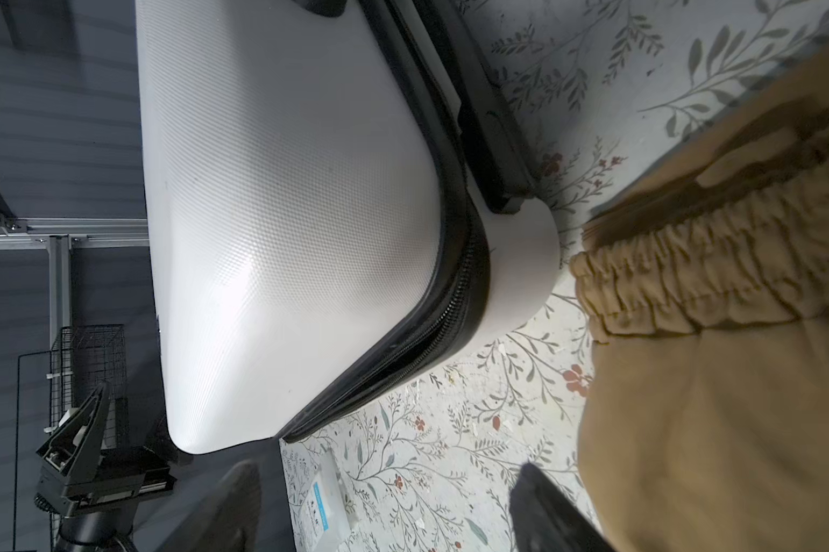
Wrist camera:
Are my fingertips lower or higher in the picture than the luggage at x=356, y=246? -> The fingertips are lower in the picture.
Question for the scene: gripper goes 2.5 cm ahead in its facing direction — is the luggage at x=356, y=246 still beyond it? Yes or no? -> yes
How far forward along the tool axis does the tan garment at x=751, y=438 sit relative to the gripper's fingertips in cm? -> The remaining forward travel before the fingers are even with the tan garment at x=751, y=438 is 2.4 cm.
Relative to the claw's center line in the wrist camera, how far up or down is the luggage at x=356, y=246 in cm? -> According to the wrist camera, the luggage at x=356, y=246 sits relative to the claw's center line at 4.2 cm up.
